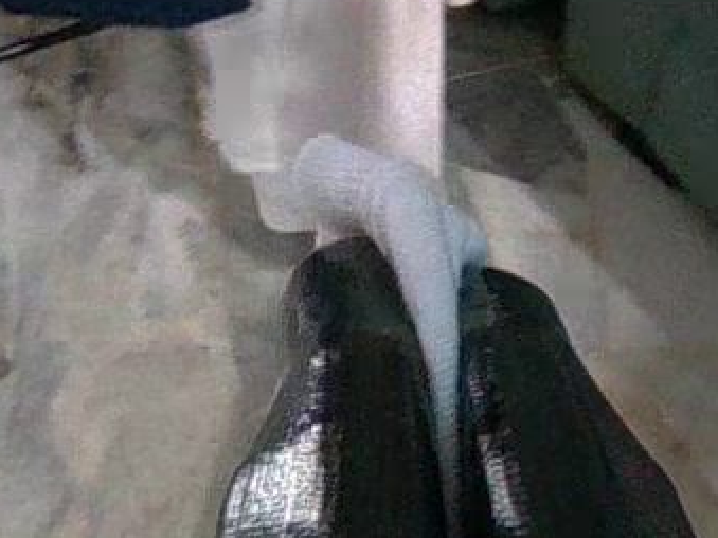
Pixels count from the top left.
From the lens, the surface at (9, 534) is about 0.736 metres away.
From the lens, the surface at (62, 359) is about 0.830 metres away.
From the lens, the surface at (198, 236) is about 0.925 metres away.
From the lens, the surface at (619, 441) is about 0.067 metres away.
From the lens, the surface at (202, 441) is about 0.794 metres away.
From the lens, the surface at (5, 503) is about 0.751 metres away.
